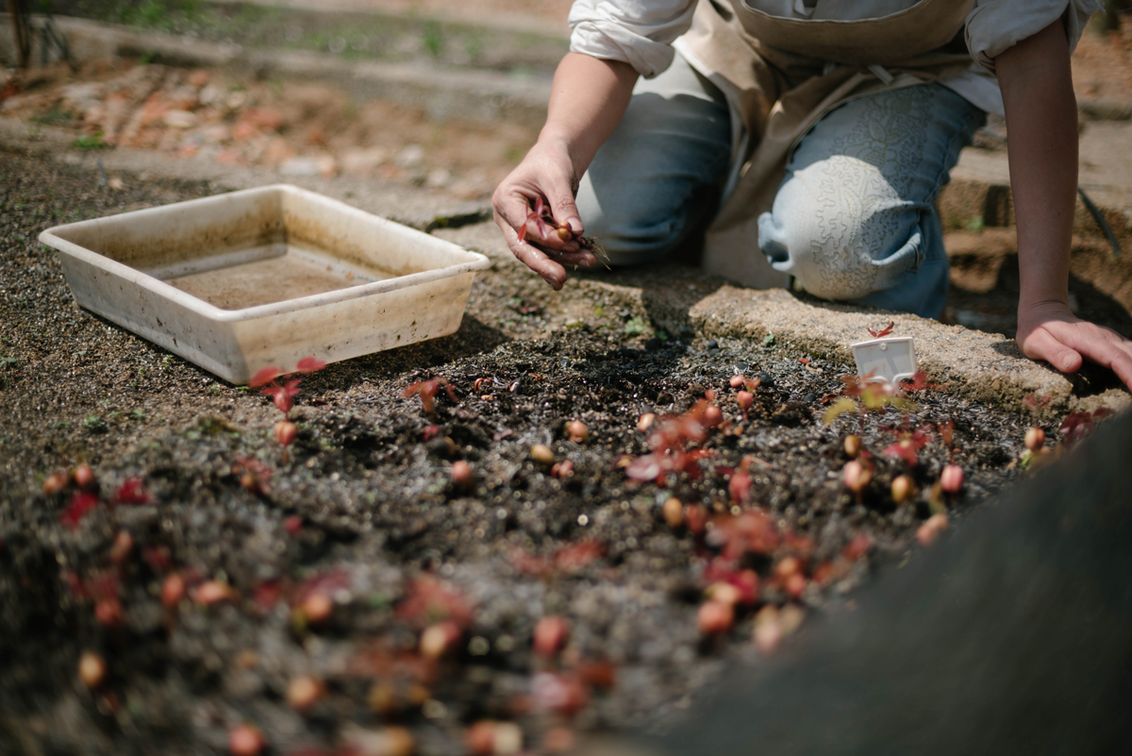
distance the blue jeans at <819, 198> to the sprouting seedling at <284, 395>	24.1 inches
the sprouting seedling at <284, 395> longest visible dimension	3.5 inches
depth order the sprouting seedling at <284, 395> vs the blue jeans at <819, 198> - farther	the blue jeans
